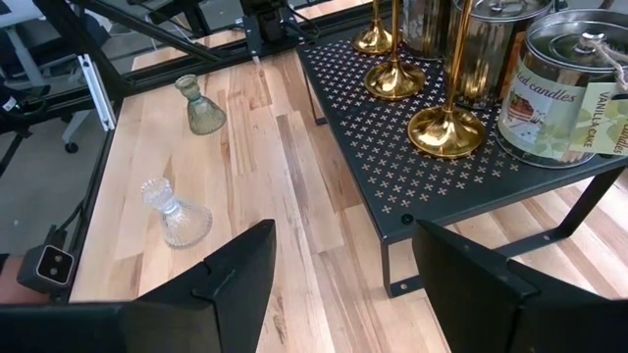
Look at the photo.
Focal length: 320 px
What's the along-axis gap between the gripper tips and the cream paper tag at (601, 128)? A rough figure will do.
11 cm.
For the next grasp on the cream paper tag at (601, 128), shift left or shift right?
Right.
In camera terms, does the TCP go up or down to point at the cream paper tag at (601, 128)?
Up.
